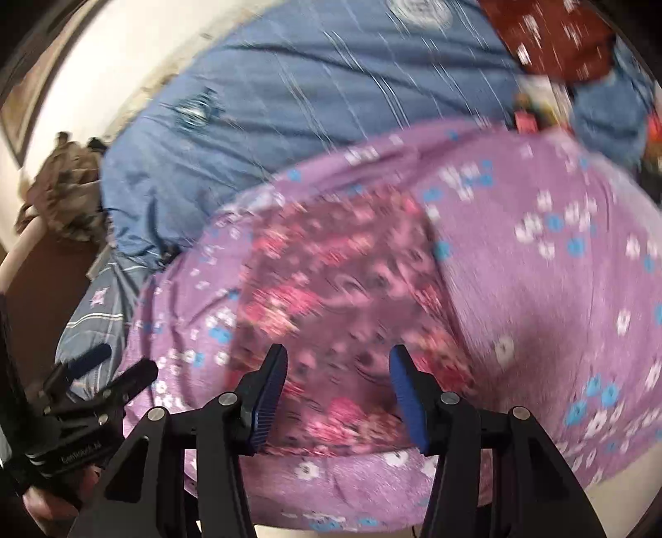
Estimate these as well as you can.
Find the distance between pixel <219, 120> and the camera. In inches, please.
17
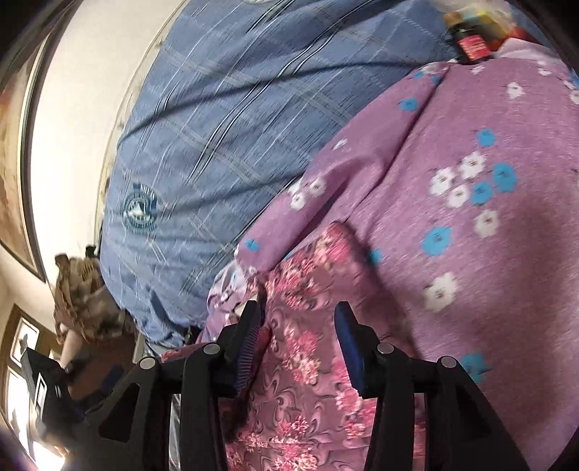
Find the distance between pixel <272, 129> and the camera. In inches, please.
11
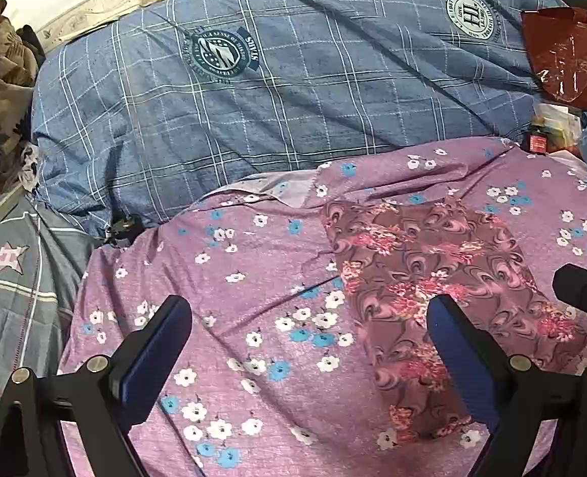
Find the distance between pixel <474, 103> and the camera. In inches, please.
20
